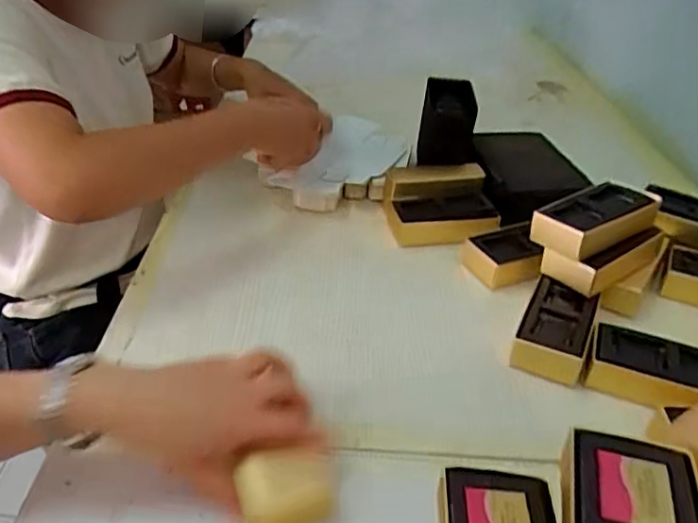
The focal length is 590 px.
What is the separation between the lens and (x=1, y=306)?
809mm

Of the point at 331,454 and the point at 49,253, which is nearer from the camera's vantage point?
the point at 331,454

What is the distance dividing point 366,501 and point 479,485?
0.115 meters

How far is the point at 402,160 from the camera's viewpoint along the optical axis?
0.774 m

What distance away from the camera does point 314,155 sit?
0.736m

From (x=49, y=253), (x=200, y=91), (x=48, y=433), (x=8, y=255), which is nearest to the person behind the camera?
(x=48, y=433)

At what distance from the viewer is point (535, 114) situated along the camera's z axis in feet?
3.769

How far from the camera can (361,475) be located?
42.9 cm

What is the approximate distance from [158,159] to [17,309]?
40.8 cm

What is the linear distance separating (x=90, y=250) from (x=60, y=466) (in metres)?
0.486

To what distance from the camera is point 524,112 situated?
114.1 cm

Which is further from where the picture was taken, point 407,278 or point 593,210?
point 407,278

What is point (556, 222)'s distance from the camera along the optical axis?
0.548 m

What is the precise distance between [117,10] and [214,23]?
208.9cm

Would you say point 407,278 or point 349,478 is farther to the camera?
point 407,278

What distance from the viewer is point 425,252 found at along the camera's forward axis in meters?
0.678

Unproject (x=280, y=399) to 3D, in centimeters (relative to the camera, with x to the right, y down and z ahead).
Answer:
(-4.9, 9.7, 41.2)

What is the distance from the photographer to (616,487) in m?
0.286

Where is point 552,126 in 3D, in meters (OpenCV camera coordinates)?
(0.391, -0.262, 1.176)

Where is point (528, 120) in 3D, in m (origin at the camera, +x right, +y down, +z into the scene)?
(0.337, -0.267, 1.146)

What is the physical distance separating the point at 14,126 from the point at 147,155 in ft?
0.411

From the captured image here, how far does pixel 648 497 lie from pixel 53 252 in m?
0.802

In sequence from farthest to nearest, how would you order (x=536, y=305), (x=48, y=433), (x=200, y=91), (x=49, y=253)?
(x=200, y=91) → (x=49, y=253) → (x=536, y=305) → (x=48, y=433)
